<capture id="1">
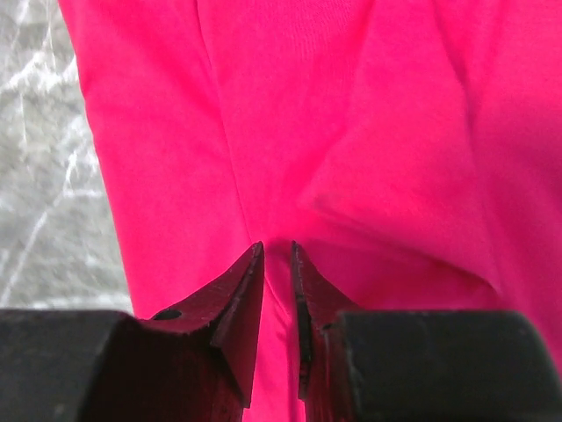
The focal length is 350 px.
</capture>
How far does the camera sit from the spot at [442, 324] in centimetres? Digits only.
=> 3.3
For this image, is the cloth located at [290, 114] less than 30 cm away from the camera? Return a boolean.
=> true
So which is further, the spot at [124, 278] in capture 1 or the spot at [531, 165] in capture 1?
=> spot at [124, 278] in capture 1
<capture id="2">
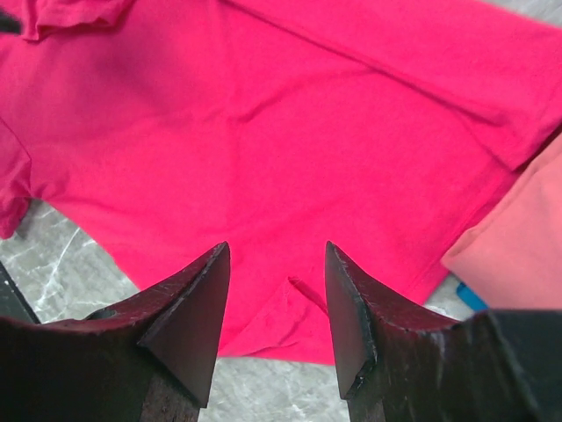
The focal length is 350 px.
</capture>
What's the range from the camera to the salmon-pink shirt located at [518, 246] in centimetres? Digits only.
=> 19.6
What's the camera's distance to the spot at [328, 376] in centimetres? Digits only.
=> 28.3
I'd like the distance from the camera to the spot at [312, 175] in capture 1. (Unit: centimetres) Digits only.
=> 15.2
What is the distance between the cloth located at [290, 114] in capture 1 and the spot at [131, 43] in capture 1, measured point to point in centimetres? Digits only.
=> 8.2
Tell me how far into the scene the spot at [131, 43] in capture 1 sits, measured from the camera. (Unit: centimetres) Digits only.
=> 15.8
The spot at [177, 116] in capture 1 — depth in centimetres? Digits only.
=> 16.5
